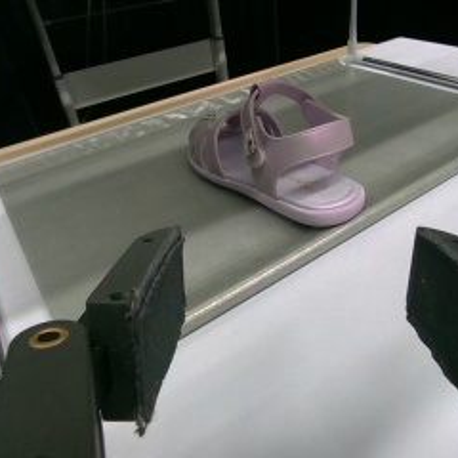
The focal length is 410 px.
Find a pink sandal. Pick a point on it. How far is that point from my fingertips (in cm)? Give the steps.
Where the fingertips would meet: pixel (299, 252), depth ≈ 11.2 cm
Pink sandal: pixel (268, 165), depth ≈ 25.4 cm
Ahead = object depth − fingertip depth = 25.4 − 11.2 = 14.2 cm
Right of the fingertips ≈ -0.5 cm
Down from the fingertips ≈ -4.5 cm
Total distance = √(ahead² + right² + down²) = √(14.2² + (-0.5)² + (-4.5)²) = 14.9 cm
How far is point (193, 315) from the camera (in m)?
0.212
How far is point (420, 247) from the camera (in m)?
0.101
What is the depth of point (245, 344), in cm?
20.1
